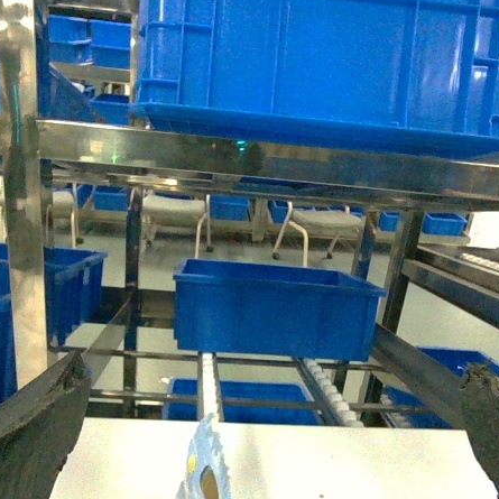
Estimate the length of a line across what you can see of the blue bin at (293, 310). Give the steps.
Real size ≈ 44.7 cm
Opposite edges: (175, 303), (375, 316)
Size in the image = √((375 - 175)² + (316 - 303)²) = 200 px
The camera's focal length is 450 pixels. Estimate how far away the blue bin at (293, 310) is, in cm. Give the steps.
Depth = focal length · real size / size in the image = 450 · 44.7 / 200 = 100.6 cm
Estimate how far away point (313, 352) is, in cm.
102.4
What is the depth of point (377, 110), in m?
0.45
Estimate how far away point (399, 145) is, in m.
0.48
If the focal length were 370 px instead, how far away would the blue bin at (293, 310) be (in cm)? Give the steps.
Depth = focal length · real size / size in the image = 370 · 44.7 / 200 = 82.7 cm
